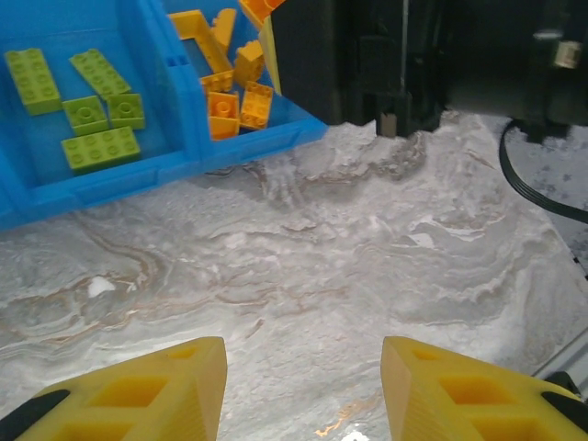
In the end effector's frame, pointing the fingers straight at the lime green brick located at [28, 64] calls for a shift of 0.275 metres to the left and 0.059 metres up.
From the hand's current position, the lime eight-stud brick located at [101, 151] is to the left.
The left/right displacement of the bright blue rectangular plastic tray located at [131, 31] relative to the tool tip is 0.177 metres to the left.
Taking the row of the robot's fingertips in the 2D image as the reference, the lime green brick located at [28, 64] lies above it.
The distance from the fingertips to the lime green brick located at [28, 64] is 0.423 metres.
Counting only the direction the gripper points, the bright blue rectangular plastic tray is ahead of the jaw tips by 0.345 metres.
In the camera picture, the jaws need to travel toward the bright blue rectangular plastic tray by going up.
